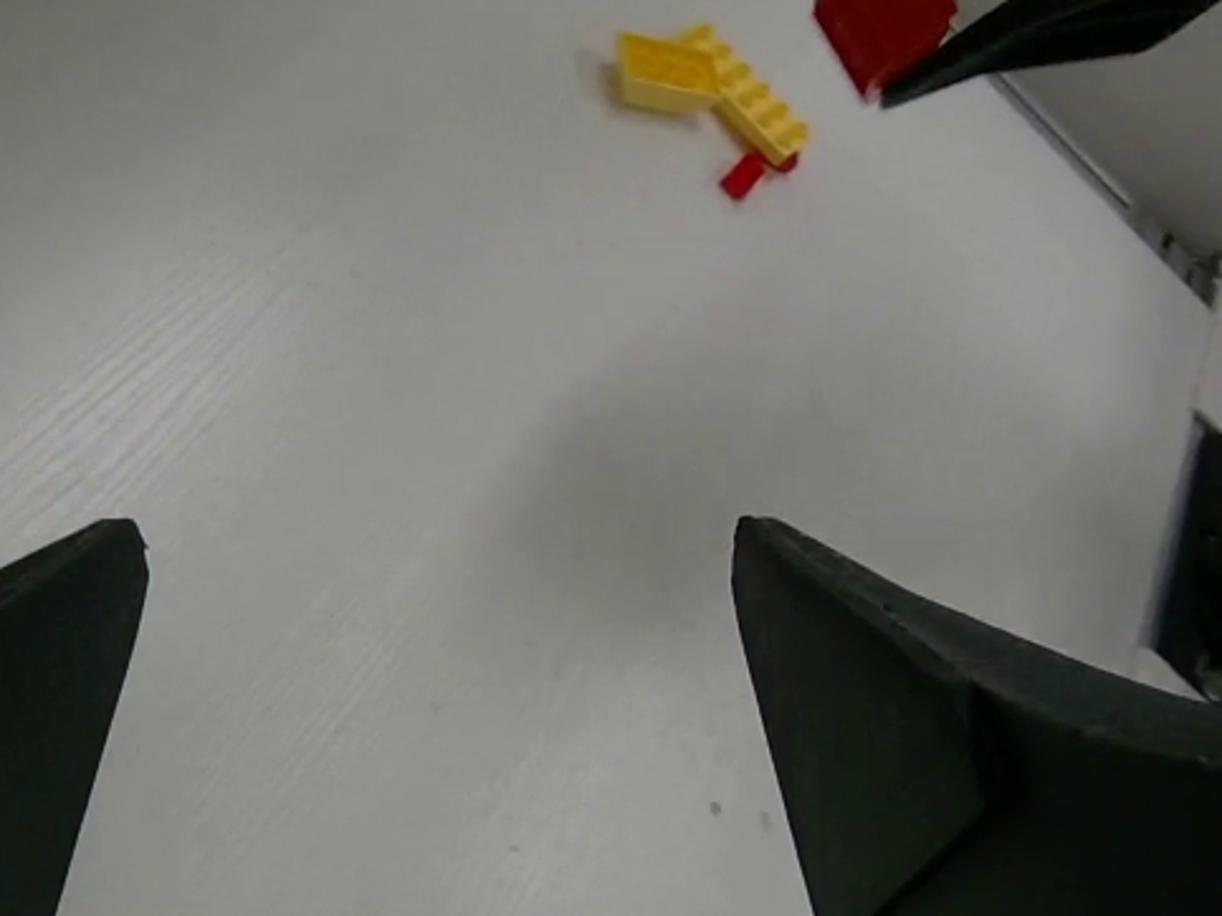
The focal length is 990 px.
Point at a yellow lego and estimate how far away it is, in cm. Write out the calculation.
Position in the image: (669, 77)
Endpoints: (661, 109), (674, 45)
Apparent span = √((674 − 661)² + (109 − 45)²) = 65 px
Actual span ≈ 3.7 cm
Distance from the camera = focal length × actual span / apparent span = 990 × 3.7 / 65 = 56.4 cm
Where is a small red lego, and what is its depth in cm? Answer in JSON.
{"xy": [881, 18], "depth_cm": 24.5}
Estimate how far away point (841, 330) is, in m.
0.557
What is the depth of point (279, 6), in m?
0.467
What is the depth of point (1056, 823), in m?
0.067
